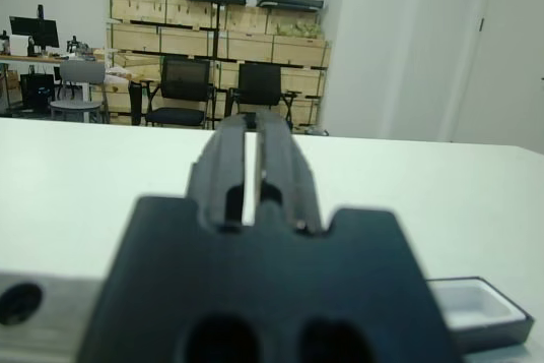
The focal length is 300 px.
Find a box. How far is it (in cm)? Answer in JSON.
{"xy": [476, 308], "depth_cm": 23.0}
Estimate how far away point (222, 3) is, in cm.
297.8
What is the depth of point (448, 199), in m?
0.436
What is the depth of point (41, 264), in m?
0.254
